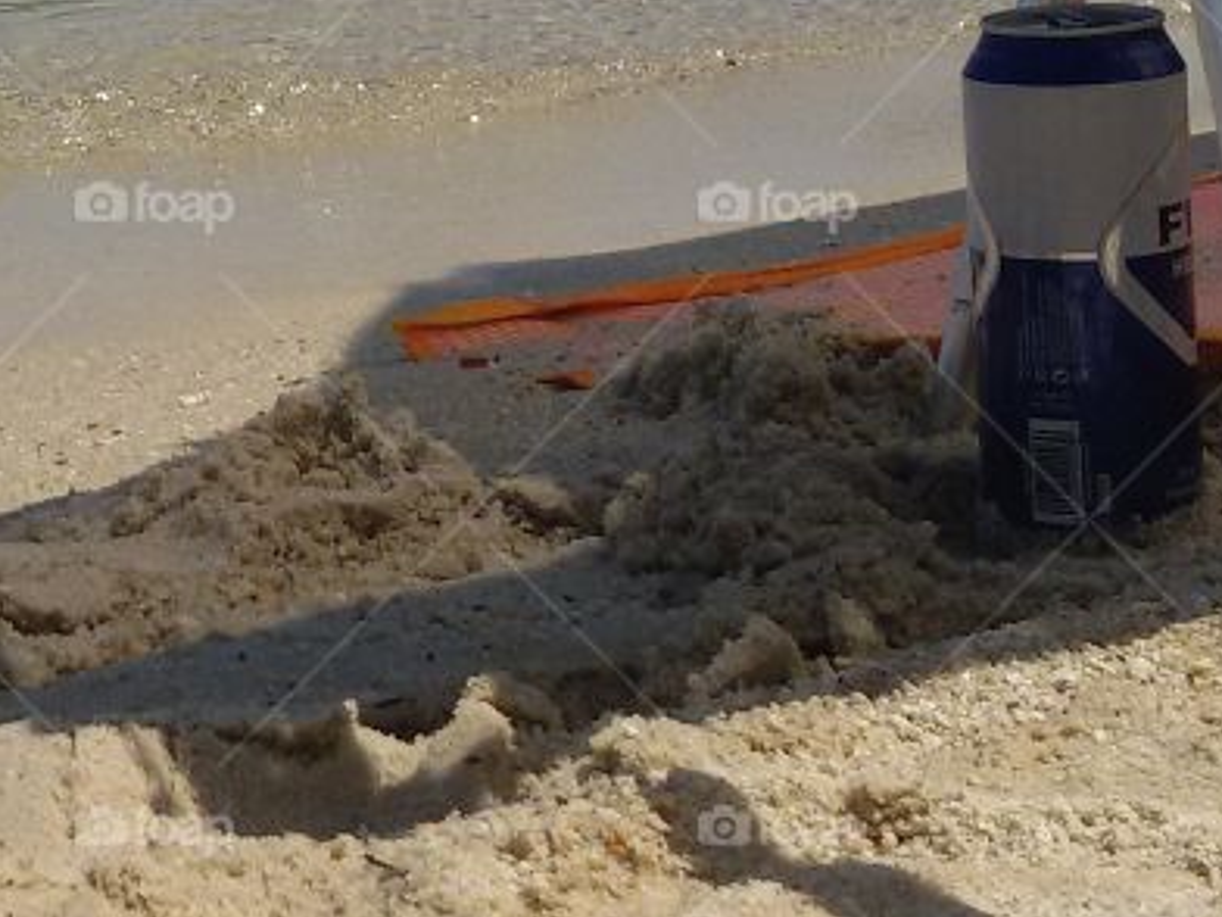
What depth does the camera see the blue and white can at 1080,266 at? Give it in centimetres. It's roughly 125 cm from the lens.
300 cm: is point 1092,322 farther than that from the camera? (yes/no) No.
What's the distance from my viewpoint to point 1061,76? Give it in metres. Its depth is about 1.25 m.
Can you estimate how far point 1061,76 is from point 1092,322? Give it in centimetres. 7 cm
